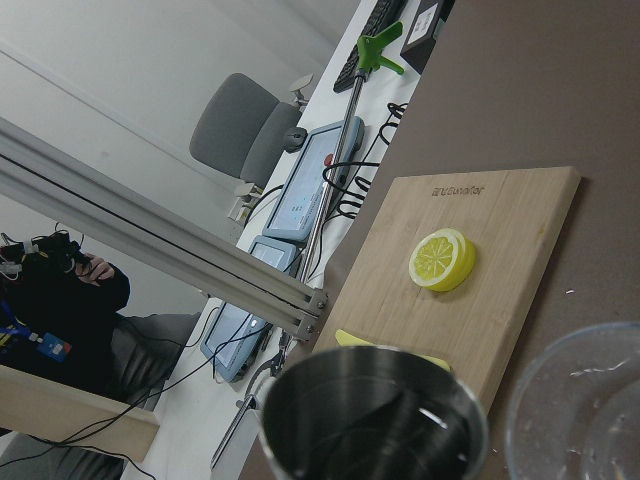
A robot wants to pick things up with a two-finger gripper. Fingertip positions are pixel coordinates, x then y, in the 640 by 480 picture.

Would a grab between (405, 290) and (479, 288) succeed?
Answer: No

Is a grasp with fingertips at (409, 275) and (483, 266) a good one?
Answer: Yes

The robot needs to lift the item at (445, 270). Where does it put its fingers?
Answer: [[419, 299], [472, 227]]

